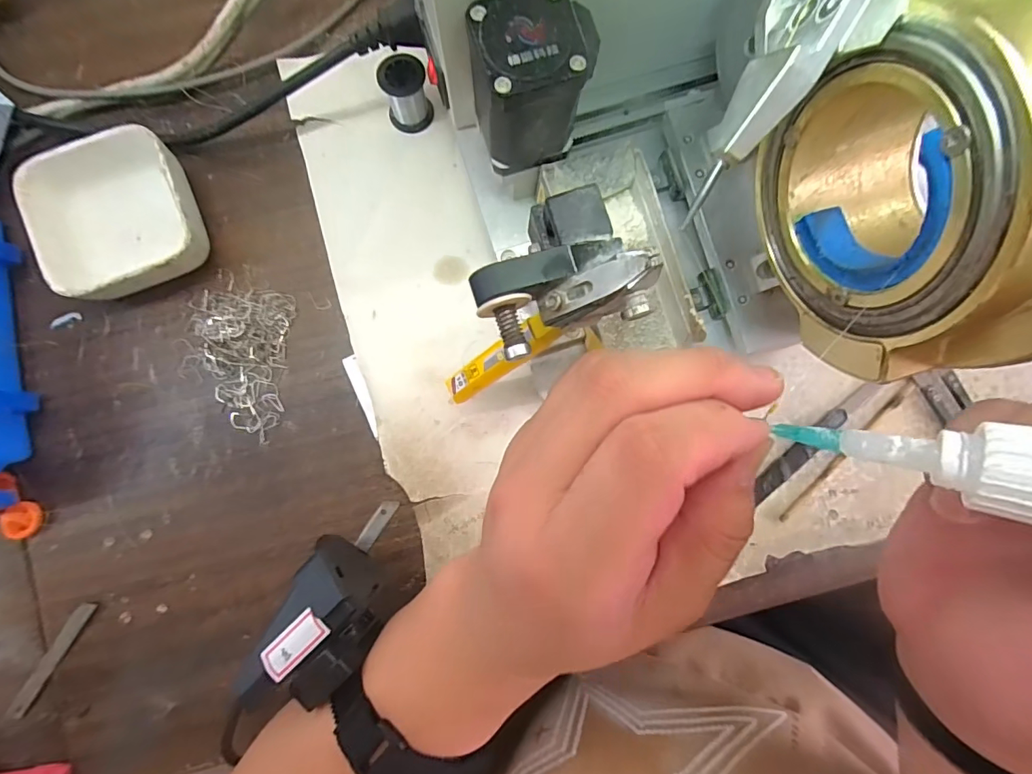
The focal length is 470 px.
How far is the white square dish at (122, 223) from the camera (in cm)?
27.5
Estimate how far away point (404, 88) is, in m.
0.268
